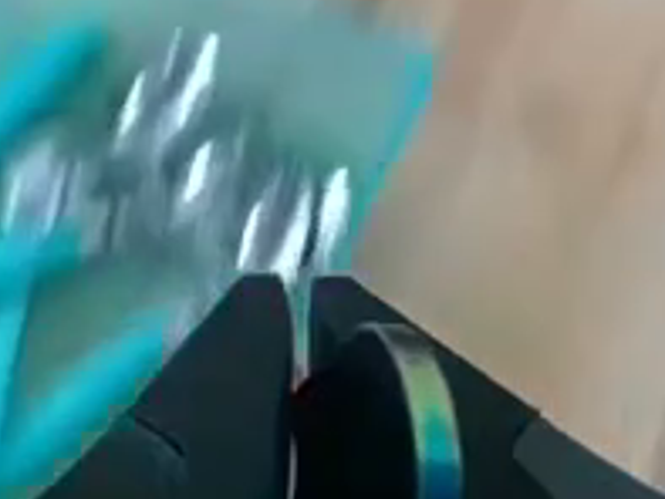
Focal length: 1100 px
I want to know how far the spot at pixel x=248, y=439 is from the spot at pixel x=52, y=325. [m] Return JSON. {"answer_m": 0.322}
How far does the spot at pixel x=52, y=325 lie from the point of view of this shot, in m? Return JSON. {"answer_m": 0.380}
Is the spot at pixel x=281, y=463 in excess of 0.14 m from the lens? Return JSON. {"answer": false}
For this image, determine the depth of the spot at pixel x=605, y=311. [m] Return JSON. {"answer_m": 0.424}
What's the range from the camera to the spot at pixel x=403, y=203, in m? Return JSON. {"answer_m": 0.434}
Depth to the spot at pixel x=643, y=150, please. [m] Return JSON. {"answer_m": 0.468}
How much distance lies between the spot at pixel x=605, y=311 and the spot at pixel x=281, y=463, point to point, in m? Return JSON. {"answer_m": 0.366}
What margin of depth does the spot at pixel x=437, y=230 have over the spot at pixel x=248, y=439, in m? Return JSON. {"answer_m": 0.358}
